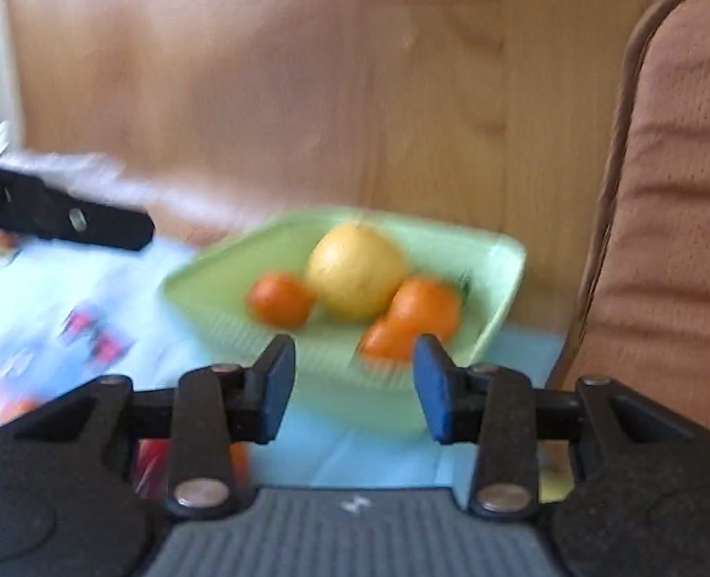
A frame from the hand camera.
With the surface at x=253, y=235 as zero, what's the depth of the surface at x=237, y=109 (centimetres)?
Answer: 6.0
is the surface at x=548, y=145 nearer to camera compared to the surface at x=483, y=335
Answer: No
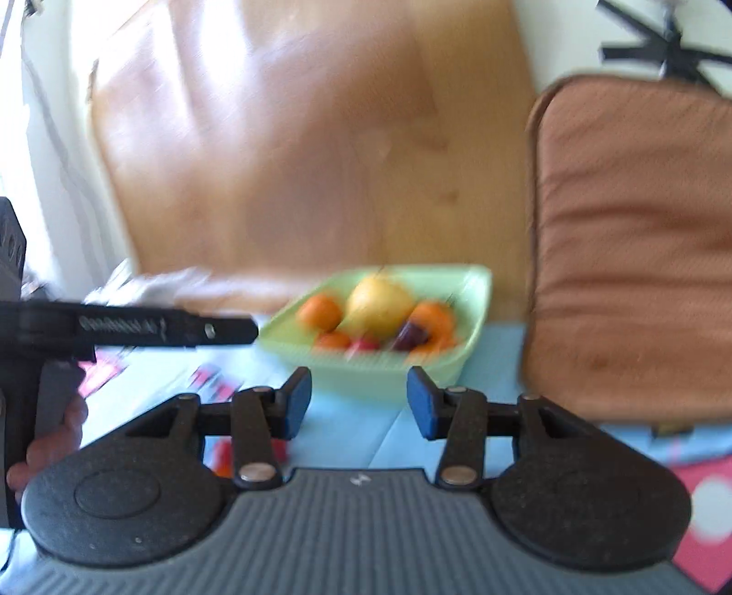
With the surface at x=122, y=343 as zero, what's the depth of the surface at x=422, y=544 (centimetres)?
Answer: -7.9
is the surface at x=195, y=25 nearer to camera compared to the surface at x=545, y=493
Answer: No
